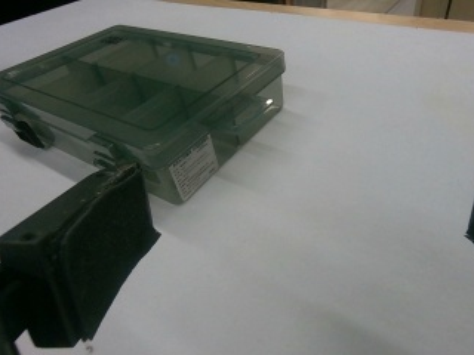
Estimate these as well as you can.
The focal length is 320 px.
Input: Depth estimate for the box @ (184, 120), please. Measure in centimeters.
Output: 18.2
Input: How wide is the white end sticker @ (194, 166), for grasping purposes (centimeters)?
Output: 3.2
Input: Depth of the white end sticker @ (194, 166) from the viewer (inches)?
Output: 7.7
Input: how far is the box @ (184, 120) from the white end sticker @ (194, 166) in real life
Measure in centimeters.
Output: 2.9
